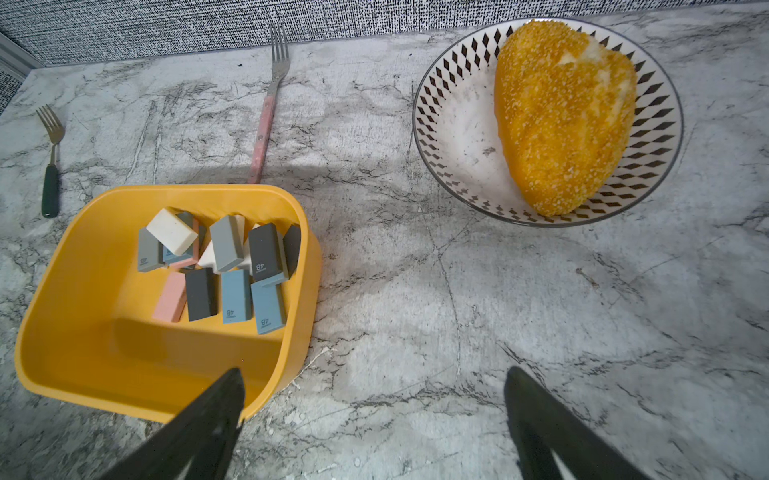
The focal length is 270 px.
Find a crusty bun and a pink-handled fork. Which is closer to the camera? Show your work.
Crusty bun: pixel (564, 84), depth ~ 18.5 cm
Pink-handled fork: pixel (281, 62), depth ~ 37.6 cm
Depths: 18.5 < 37.6
Closer: crusty bun
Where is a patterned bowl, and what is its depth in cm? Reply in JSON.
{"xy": [455, 121], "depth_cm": 27.7}
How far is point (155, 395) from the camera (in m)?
0.203
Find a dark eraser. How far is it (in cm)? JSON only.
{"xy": [201, 279], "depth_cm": 26.1}
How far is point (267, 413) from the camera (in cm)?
22.6
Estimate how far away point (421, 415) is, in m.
0.205
